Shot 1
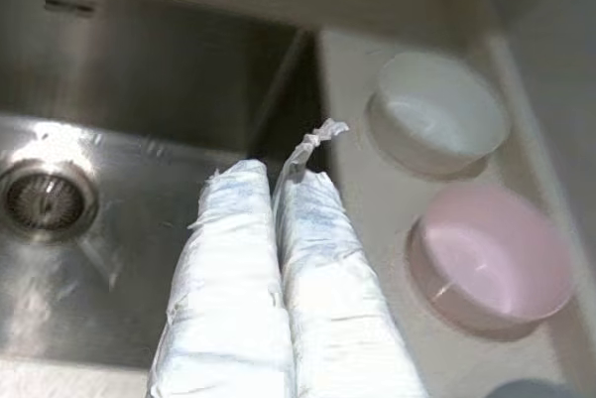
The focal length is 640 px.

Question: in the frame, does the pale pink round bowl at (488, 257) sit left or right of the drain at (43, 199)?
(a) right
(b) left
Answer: (a)

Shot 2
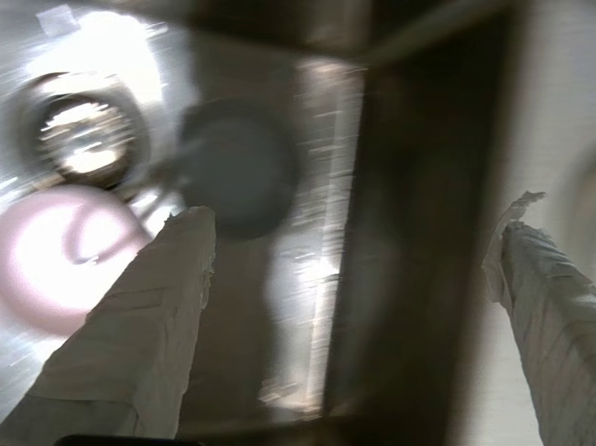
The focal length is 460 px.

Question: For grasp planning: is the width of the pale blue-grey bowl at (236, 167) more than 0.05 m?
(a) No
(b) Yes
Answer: (b)

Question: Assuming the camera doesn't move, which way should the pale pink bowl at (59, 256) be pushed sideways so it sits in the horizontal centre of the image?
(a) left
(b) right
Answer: (b)

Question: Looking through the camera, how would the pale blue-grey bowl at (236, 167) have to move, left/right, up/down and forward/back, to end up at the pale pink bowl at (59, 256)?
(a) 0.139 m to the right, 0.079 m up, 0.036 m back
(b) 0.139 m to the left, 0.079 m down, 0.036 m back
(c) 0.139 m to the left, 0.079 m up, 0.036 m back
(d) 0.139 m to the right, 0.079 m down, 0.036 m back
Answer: (b)

